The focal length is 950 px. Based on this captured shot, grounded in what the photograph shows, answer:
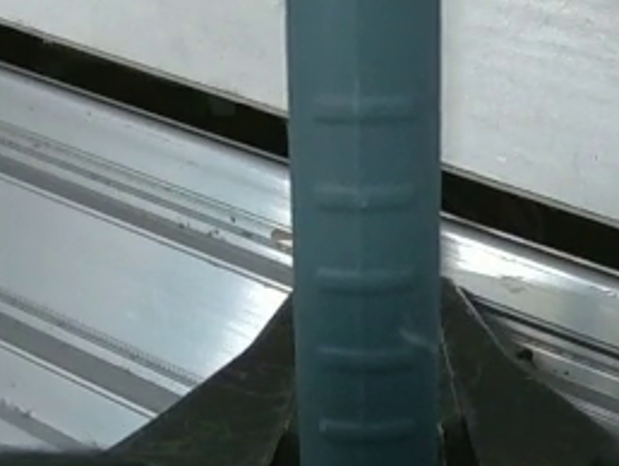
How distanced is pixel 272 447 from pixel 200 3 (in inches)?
4.02

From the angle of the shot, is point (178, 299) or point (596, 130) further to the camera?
point (178, 299)

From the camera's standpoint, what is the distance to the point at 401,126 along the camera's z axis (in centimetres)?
7.1

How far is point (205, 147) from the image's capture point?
16.4 cm

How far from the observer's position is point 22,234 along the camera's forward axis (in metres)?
0.179

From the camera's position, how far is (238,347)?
0.527ft

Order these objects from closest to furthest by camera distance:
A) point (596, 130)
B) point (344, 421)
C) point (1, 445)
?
point (344, 421) < point (596, 130) < point (1, 445)

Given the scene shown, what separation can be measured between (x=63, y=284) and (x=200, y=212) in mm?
31

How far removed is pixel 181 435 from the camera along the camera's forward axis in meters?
0.085

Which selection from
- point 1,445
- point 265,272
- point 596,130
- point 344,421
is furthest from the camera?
point 1,445

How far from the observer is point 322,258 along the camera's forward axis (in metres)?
0.073

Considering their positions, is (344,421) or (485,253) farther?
(485,253)

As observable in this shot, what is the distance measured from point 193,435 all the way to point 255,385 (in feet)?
0.045

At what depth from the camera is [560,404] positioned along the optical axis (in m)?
0.090

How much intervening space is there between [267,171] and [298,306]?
0.085m

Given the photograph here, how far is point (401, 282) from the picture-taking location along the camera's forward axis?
0.073m

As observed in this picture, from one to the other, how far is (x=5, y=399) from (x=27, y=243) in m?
0.029

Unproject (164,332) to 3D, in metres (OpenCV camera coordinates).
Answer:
(-0.025, 0.017, 0.166)

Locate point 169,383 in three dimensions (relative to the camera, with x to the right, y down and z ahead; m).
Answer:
(-0.024, 0.025, 0.166)

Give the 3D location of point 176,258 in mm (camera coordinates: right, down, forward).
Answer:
(-23, 4, 166)

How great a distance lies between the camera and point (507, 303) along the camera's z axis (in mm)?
142

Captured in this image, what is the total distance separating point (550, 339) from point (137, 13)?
9.1cm
